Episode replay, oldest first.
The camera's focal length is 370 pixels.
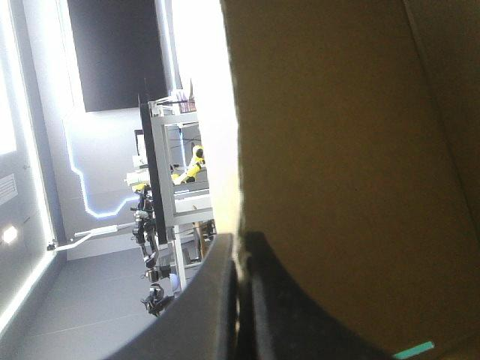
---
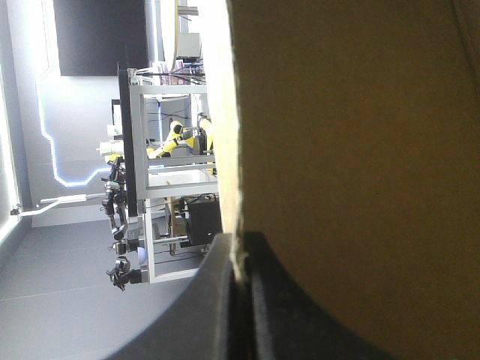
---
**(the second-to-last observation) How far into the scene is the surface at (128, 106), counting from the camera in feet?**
Seen from the camera, the surface at (128, 106) lies at a depth of 15.8 feet.

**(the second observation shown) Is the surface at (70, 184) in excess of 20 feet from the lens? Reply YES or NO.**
NO

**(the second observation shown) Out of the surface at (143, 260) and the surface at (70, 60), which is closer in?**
Measured from the camera, the closer of the surface at (143, 260) and the surface at (70, 60) is the surface at (143, 260).

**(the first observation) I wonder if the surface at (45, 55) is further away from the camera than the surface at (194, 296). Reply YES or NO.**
YES

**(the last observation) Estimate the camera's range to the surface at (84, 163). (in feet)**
The range from the camera to the surface at (84, 163) is 16.0 feet.

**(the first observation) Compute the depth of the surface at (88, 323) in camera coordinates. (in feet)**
The distance between the lens and the surface at (88, 323) is 12.9 feet.

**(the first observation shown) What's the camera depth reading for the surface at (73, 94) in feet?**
The distance between the camera and the surface at (73, 94) comes out to 15.6 feet.

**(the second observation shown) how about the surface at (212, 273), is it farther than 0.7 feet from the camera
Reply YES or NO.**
NO

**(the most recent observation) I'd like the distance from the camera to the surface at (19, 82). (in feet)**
In camera coordinates, the surface at (19, 82) has a depth of 14.8 feet.

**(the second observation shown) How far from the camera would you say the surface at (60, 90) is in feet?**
In camera coordinates, the surface at (60, 90) has a depth of 15.2 feet.

